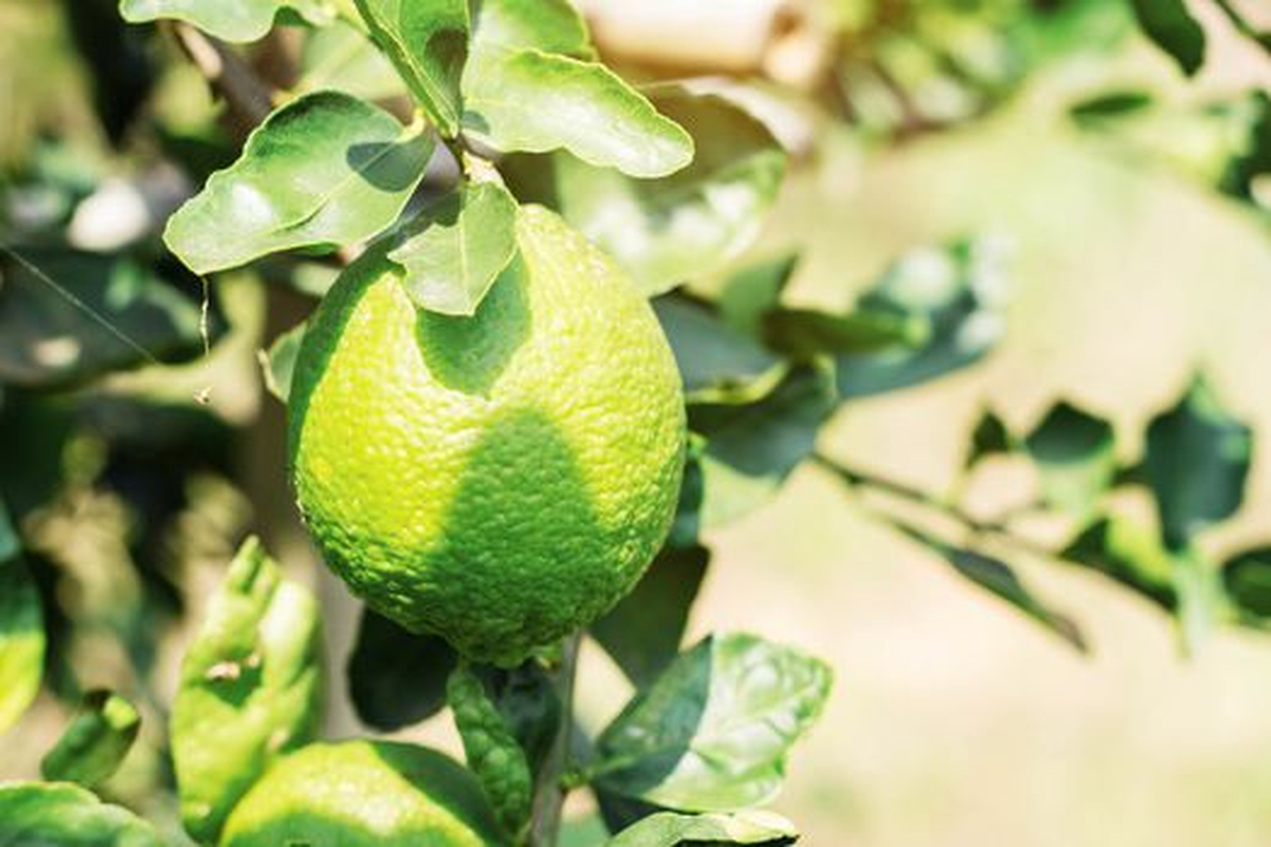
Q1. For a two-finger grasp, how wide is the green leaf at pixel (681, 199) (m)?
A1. 0.037 metres

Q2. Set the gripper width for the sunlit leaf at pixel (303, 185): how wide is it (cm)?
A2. 2.3 centimetres

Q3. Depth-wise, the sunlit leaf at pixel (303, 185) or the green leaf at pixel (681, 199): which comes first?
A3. the sunlit leaf

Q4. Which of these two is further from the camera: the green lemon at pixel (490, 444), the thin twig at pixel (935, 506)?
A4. the thin twig

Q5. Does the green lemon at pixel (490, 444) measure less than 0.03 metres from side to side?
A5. no

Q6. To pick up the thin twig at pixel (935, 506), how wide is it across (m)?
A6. 0.003 metres

